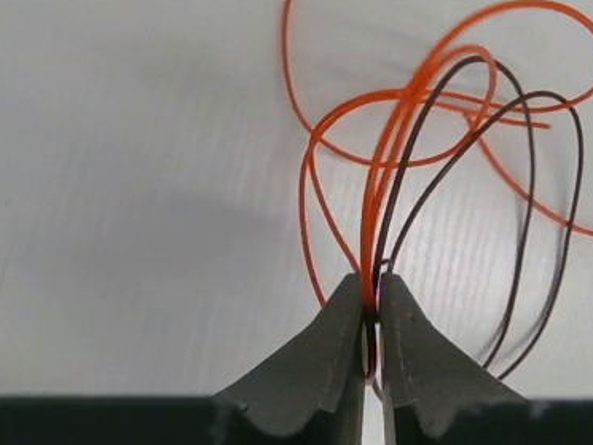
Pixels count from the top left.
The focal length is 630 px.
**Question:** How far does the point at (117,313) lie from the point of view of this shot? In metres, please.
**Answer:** 0.225

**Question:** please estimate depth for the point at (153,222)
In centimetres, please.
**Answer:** 22.4

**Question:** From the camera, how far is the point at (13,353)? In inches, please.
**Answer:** 8.8

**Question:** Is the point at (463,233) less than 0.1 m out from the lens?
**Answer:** No

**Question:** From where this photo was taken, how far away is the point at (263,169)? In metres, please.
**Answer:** 0.225

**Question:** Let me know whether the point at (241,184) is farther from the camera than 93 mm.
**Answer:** Yes

